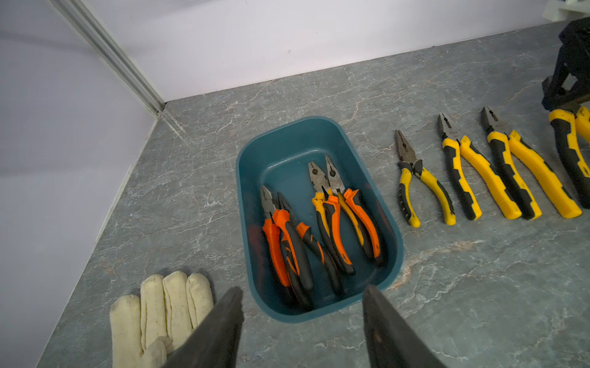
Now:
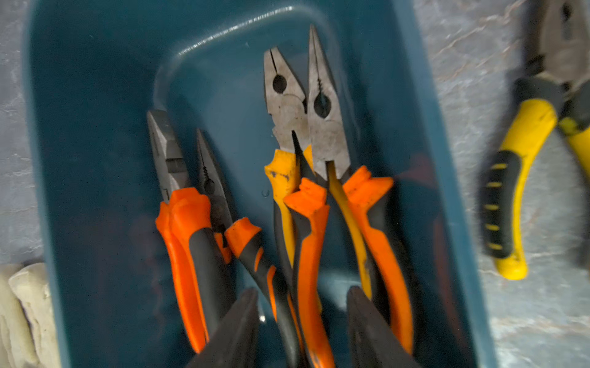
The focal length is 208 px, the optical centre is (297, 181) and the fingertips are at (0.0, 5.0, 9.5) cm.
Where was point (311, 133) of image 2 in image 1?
[329, 181]
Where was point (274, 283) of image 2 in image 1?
[320, 246]
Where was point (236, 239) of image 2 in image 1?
[301, 229]
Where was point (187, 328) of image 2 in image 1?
[277, 270]
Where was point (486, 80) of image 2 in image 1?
[389, 166]
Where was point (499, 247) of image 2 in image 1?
[407, 214]
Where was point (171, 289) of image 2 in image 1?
[267, 258]
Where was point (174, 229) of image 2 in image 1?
[277, 222]
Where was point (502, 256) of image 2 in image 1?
[409, 217]
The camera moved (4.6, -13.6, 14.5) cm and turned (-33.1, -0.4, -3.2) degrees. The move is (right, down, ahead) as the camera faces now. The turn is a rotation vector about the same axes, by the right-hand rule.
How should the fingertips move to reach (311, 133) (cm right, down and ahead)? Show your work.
Match in image 1: (329, 181)
Lens distortion: small
Corrected for the turn = (329, 181) rotated by (33.1, 0.4, 3.2) degrees = (341, 48)
Disparity in y = 48 − 133 = -85 px
Pixels from centre = 48 − 181 = -133 px
Depth = (focal length × move down − pixels from centre × move ahead) / disparity = (208 × (-13.6) − (-133) × 14.5) / (-85) = (-2828.8 − (-1928.5)) / (-85) = -900.3 / (-85) = 10.6 cm
Right of the camera = (x − centre x) × depth / focal length = (311 − 297) × 10.6 / 208 = 0.7 cm
Down from the camera = (y − centre y) × depth / focal length = (133 − 181) × 10.6 / 208 = -2.4 cm
Offset = (right, down, depth) − fingertips = (0.7, -2.4, 10.6) − (0.0, 5.0, 9.5) = (0.7, -7.4, 1.1) cm
Would closing now pinch that exact spot? no
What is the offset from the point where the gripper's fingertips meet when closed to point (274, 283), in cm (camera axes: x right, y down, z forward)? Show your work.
Match in image 1: (320, 246)
Lens distortion: small
Corrected for the turn = (320, 246) rotated by (33.1, 0.4, 3.2) degrees = (321, 124)
Disparity in y = 124 − 283 = -159 px
Pixels from centre = 124 − 181 = -57 px
Depth = (focal length × move down − pixels from centre × move ahead) / disparity = (208 × (-13.6) − (-57) × 14.5) / (-159) = (-2828.8 − (-826.5)) / (-159) = -2002.3 / (-159) = 12.6 cm
Right of the camera ≈ -1.4 cm
Down from the camera ≈ 5.8 cm
Offset = (right, down, depth) − fingertips = (-1.4, 5.8, 12.6) − (0.0, 5.0, 9.5) = (-1.4, 0.8, 3.1) cm
Would closing now pinch that exact spot? no
